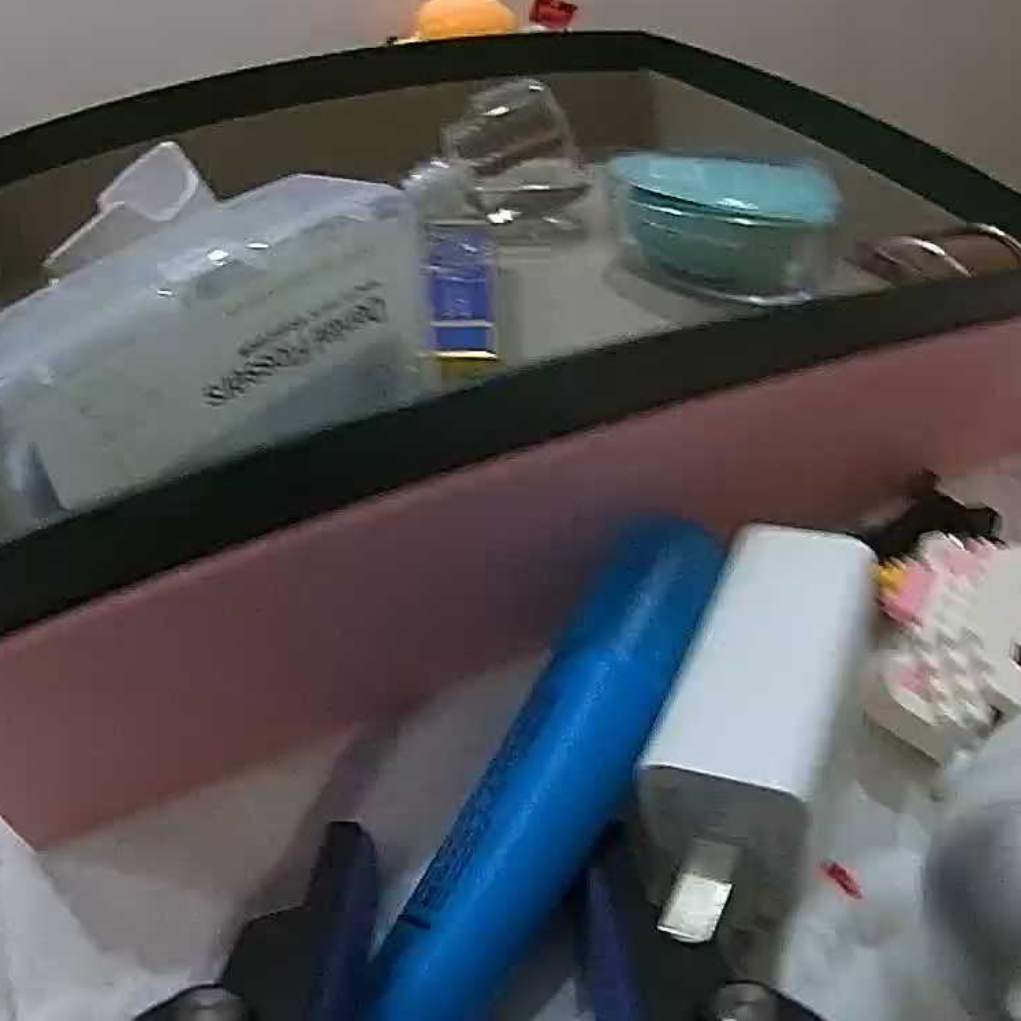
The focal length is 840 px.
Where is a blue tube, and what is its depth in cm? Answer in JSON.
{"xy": [556, 782], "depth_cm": 10.4}
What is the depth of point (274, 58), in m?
1.003
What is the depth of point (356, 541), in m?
0.111
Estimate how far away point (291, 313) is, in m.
0.132
